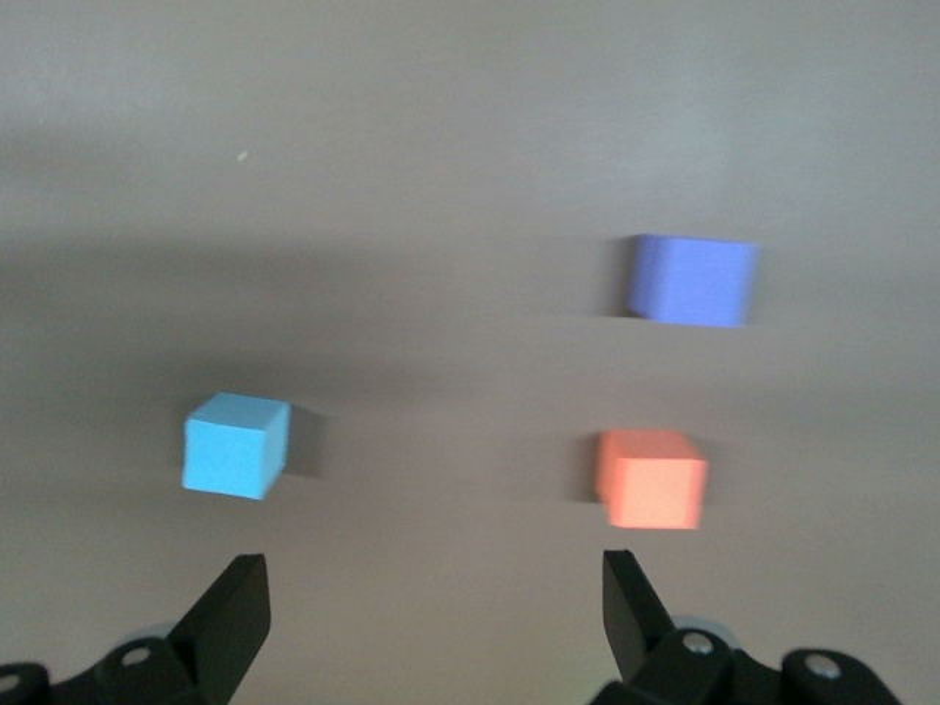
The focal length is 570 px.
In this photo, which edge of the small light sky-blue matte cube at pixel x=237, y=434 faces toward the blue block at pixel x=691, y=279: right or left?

Right.

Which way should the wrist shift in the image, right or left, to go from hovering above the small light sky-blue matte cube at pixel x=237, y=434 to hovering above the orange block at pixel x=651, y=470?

Right.

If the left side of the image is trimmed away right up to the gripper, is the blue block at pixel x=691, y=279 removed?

No.

